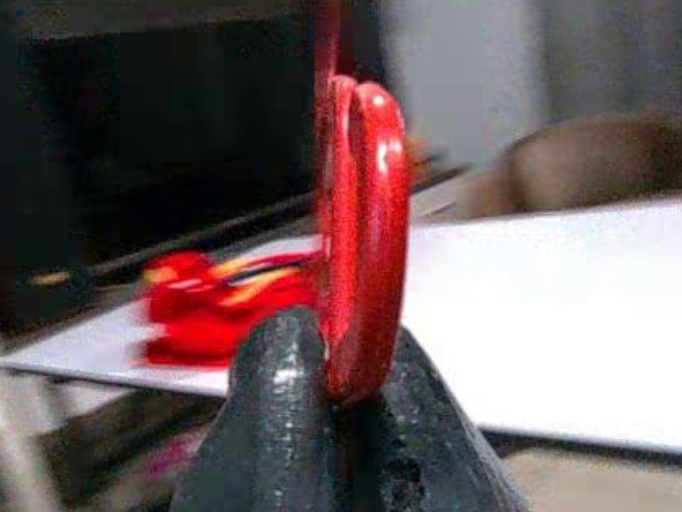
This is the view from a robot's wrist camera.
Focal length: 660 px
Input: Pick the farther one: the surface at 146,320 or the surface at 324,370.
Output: The surface at 146,320 sits farther back.
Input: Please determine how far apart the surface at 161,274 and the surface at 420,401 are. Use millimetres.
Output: 795 mm or so.
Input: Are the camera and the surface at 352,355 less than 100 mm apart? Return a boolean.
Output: True
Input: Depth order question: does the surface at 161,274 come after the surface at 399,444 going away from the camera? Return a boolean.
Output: True
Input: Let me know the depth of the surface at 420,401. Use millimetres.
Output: The depth is 69 mm.
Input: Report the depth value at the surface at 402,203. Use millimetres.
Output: It's 62 mm away.
